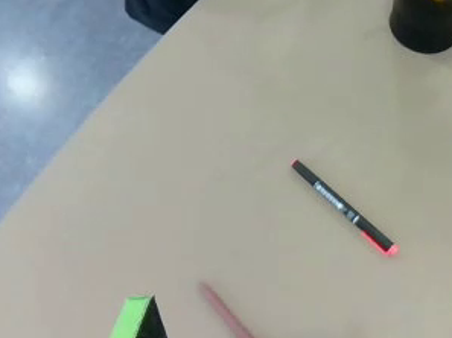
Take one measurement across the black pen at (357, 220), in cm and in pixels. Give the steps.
Physical span ≈ 13.2 cm
Endpoints: (293, 165), (394, 253)
Span in the image = √((394 − 293)² + (253 − 165)²) = 134 px
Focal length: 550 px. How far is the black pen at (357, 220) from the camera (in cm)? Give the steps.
Depth = focal length × physical span ÷ span in the image = 550 × 13.2 ÷ 134 = 54.2 cm
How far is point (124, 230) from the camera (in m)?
0.542
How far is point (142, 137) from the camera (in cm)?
58.0
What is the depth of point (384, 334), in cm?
49.1
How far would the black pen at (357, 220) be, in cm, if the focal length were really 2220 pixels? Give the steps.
Depth = focal length × physical span ÷ span in the image = 2220 × 13.2 ÷ 134 = 218.7 cm
